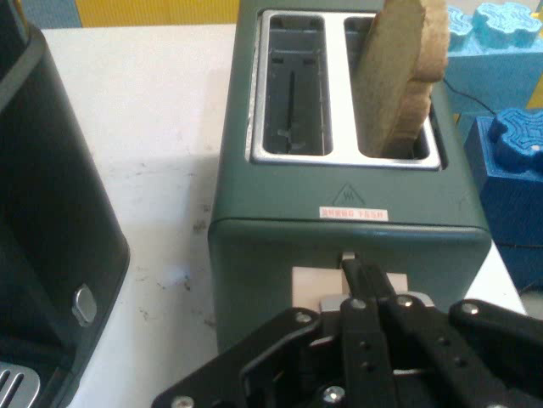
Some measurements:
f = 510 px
Question: Next: the surface at (x=156, y=249) or the surface at (x=278, y=308), which is closer to the camera? Return JSON.
Answer: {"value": "surface at (x=278, y=308)"}

Question: For the surface at (x=362, y=370) and the surface at (x=29, y=276), which is farther from the camera? Return JSON.
Answer: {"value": "surface at (x=29, y=276)"}

Question: What distance is the surface at (x=144, y=136) from the camera at? [centimeters] Return JSON.
Answer: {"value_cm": 48.8}

Question: please estimate depth for the surface at (x=57, y=238)
[centimeters] Return JSON.
Answer: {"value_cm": 28.6}

Question: Please estimate how far the surface at (x=278, y=308) lies from the surface at (x=144, y=136). [centimeters] Return JSON.
Answer: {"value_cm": 27.8}

